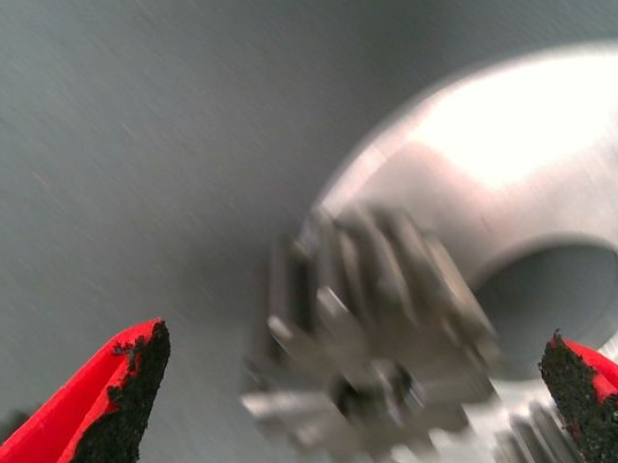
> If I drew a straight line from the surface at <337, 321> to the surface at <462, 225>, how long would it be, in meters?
My estimate is 0.046m.
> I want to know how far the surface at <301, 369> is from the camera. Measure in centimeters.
Roughly 8.0cm from the viewpoint.
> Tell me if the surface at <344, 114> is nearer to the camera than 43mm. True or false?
false
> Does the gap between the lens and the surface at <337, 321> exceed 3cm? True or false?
true
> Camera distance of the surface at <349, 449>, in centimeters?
Approximately 9.0cm.
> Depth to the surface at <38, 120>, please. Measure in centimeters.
Looks like 9.6cm.
